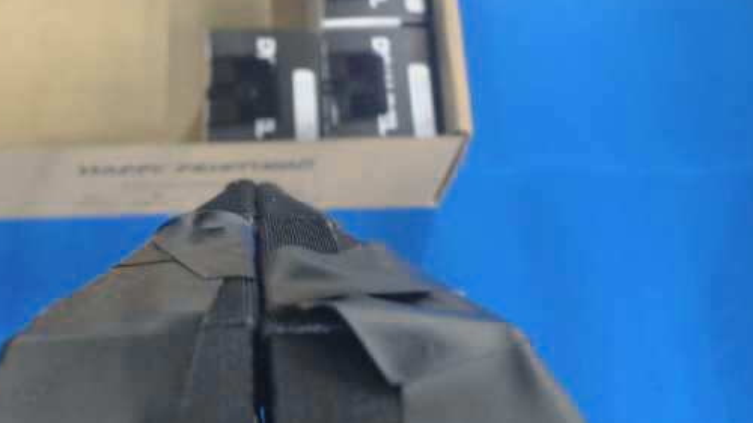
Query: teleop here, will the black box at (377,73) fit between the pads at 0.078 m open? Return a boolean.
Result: true
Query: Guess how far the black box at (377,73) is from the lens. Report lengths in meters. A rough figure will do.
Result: It's about 0.40 m away.
